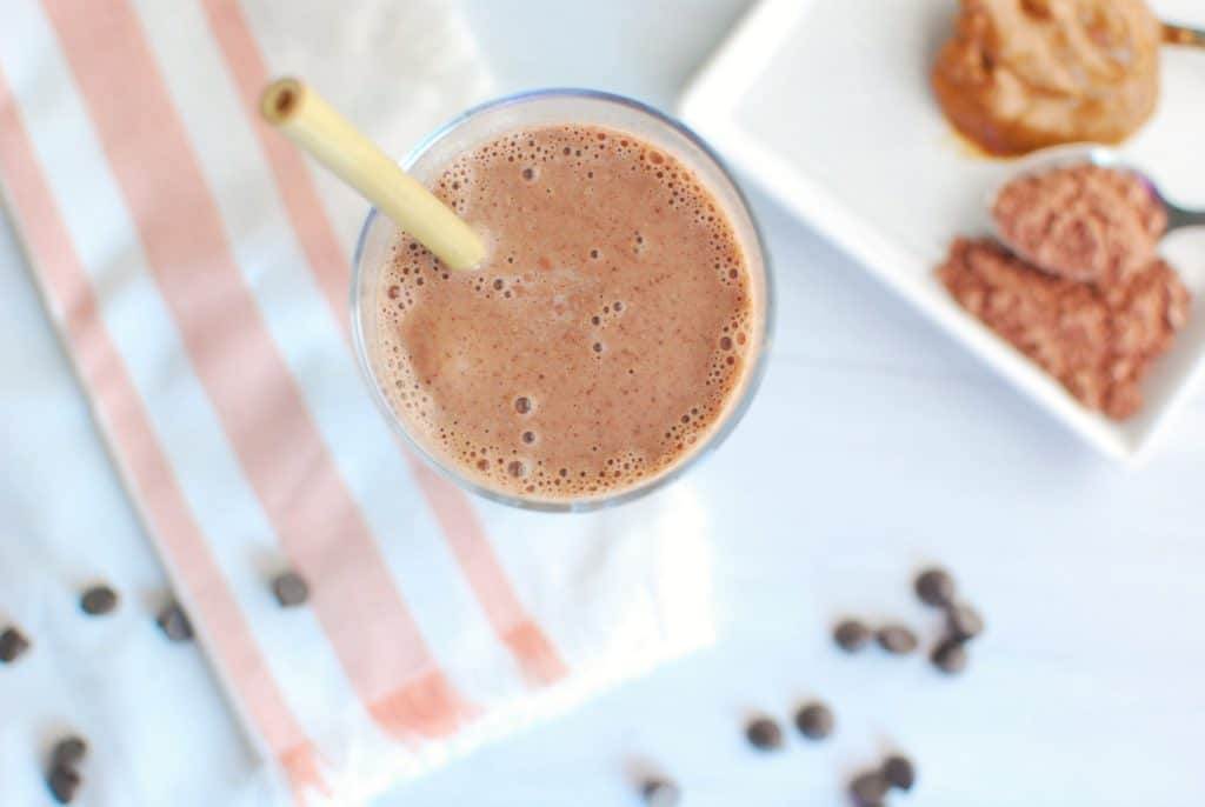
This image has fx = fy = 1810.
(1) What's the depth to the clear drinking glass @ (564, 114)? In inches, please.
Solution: Approx. 14.0 in.
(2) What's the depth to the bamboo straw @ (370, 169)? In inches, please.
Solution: Approx. 11.8 in.
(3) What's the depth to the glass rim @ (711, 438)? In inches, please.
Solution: Approx. 13.9 in.
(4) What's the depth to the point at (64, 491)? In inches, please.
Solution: Approx. 15.5 in.
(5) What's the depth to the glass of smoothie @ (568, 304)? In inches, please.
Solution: Approx. 13.8 in.
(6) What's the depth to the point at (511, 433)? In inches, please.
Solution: Approx. 14.0 in.
